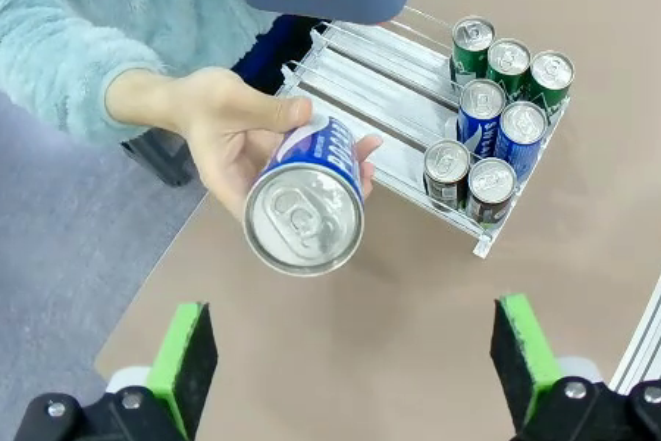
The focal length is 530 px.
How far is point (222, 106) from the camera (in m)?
0.382
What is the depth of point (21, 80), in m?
0.440
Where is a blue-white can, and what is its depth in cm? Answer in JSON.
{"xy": [523, 124], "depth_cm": 55.3}
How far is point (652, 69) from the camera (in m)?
0.706
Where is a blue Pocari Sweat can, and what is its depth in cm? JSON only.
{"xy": [481, 96], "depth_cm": 57.5}
